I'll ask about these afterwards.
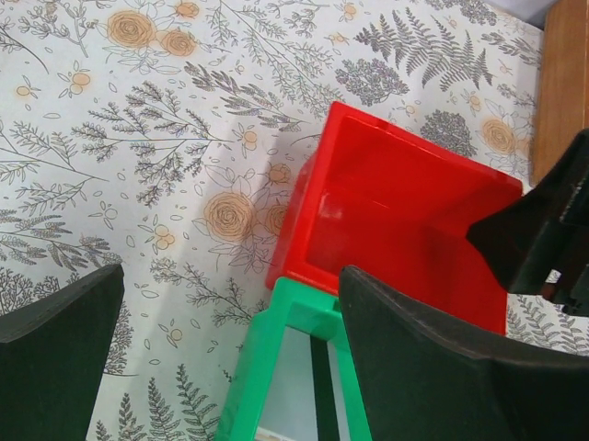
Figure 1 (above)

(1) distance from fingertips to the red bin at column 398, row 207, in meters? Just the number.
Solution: 0.218
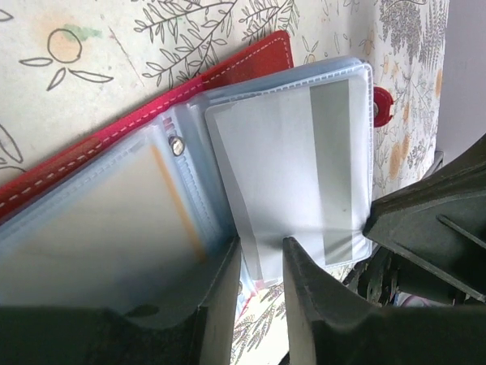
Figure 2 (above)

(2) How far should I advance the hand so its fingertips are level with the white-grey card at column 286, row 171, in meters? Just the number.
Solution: 0.009
